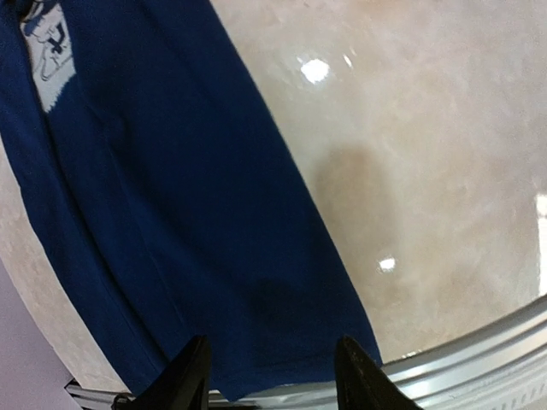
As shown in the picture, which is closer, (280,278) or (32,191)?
(280,278)

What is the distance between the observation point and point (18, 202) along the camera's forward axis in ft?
0.694

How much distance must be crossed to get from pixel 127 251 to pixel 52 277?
0.126 metres

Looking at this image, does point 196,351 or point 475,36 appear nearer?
point 196,351

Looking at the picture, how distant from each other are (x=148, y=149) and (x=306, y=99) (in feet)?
0.304

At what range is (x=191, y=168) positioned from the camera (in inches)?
6.14

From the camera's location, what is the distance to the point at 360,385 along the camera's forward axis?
0.209 ft

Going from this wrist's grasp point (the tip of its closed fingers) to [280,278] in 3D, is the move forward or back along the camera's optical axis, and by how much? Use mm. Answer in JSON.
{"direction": "forward", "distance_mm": 72}

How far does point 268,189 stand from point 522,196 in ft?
0.493

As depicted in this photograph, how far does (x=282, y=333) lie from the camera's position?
0.173 metres

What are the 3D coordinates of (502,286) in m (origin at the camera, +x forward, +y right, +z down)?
(0.141, 0.149, 0.055)

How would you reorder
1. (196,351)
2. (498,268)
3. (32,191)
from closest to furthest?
(196,351) < (498,268) < (32,191)

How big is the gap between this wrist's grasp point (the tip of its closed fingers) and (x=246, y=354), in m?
0.109

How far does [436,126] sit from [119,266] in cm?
22.4

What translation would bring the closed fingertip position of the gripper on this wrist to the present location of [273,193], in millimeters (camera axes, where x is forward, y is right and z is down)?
(61, 0, -57)

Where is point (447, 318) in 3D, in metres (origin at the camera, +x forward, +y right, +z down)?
(0.154, 0.113, 0.076)

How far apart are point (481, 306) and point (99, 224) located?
270mm

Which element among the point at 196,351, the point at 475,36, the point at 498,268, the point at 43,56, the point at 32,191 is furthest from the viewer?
the point at 32,191

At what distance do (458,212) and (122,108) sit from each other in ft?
0.661

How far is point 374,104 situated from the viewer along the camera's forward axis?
0.441ft

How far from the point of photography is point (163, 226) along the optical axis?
16.8cm

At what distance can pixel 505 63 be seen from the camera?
111 mm

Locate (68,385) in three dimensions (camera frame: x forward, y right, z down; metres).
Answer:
(0.297, -0.300, 0.273)

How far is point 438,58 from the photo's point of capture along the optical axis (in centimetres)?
12.1

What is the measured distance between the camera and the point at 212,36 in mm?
136

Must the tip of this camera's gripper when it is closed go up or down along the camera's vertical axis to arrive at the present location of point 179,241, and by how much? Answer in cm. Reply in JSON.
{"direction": "up", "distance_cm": 2.8}

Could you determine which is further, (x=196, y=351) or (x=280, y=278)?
(x=280, y=278)
